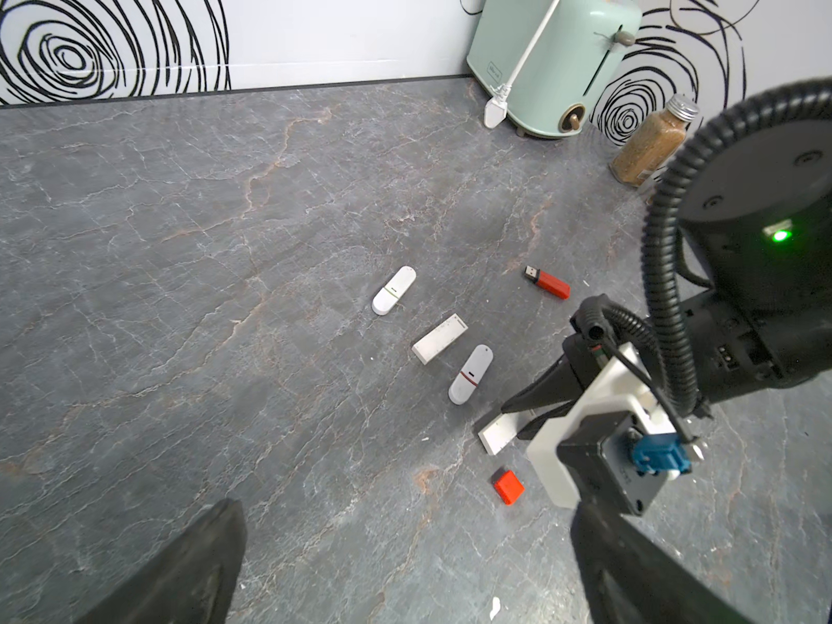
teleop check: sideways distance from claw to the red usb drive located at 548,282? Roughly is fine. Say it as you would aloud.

Fifteen centimetres right.

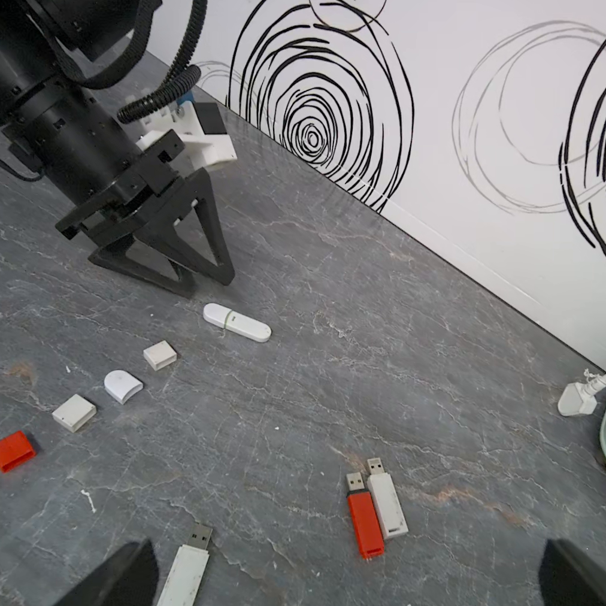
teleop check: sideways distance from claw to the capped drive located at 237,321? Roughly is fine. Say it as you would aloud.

Ten centimetres left.

